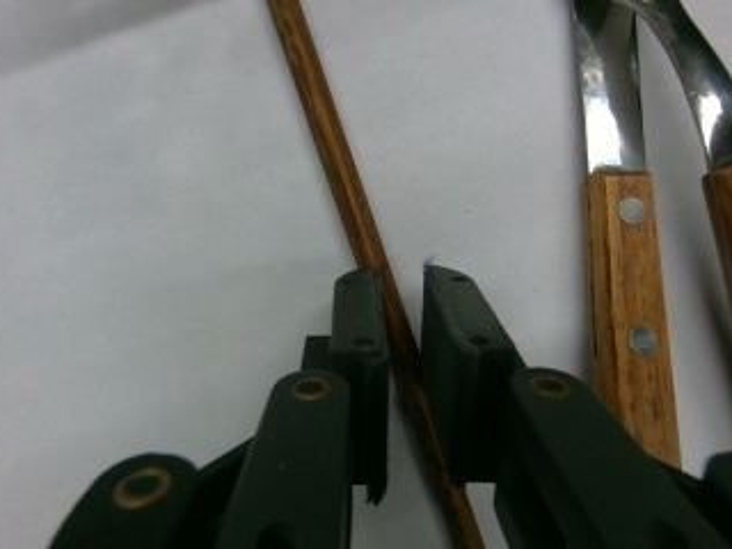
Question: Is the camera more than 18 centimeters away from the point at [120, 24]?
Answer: Nope.

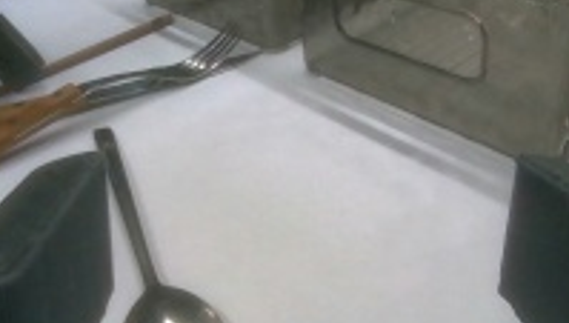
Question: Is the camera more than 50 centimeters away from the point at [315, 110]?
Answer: Nope.

